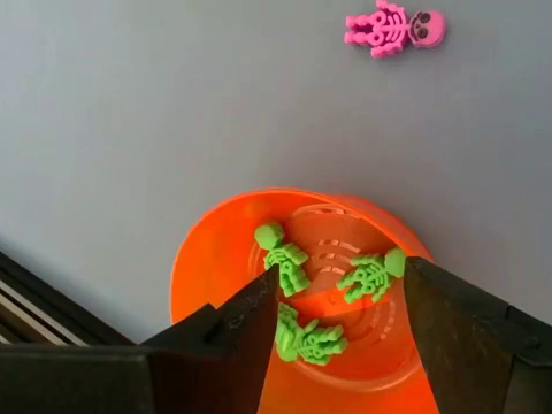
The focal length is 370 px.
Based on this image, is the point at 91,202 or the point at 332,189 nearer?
the point at 332,189

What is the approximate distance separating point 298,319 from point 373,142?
3.56 inches

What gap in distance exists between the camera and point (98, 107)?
0.222m

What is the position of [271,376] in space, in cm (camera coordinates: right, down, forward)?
(-0.2, 8.2, 17.8)

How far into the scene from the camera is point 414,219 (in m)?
0.149

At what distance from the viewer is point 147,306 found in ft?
0.790

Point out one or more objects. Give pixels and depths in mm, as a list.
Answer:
- table [100,115]: 222 mm
- orange bowl [204,265]: 165 mm

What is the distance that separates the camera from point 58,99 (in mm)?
237

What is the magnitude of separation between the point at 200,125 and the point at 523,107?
0.140m

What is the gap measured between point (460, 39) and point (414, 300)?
95 millimetres

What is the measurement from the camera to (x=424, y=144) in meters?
0.141

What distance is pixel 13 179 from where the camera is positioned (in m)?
0.281

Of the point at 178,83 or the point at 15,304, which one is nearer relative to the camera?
the point at 178,83

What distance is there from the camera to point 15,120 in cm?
26.3

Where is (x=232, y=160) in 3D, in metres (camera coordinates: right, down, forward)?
(-0.021, -0.023, 0.185)

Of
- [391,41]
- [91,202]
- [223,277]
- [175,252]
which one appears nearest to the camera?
[391,41]

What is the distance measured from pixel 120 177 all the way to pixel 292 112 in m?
0.119

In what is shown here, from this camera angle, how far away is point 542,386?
0.049 m
